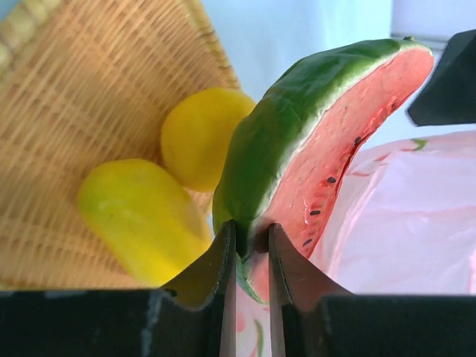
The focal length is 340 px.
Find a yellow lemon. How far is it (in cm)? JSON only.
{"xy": [202, 135], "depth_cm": 20.5}
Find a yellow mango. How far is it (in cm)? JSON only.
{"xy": [140, 217], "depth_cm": 18.5}
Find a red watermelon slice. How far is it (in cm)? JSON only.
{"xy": [321, 143], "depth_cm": 13.6}
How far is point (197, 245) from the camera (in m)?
0.220
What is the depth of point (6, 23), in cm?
12.9
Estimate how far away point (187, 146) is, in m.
0.207
